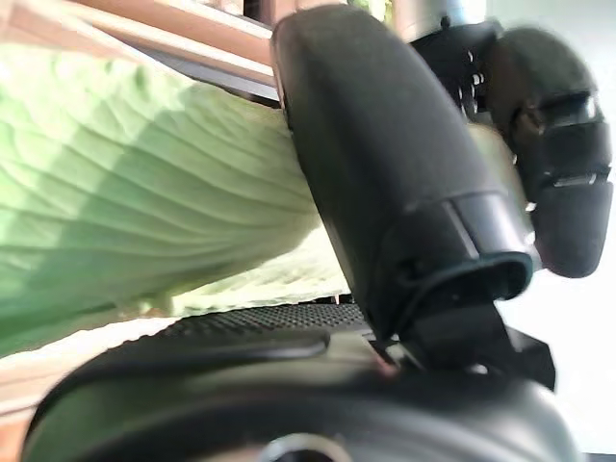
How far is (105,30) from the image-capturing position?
41.5 centimetres

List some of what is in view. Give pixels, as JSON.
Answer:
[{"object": "leaf", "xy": [135, 211]}]
